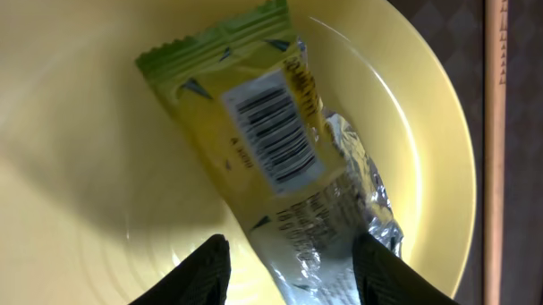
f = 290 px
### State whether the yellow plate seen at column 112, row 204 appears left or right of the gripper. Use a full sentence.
With the gripper as reference, the yellow plate seen at column 112, row 204 sits to the left.

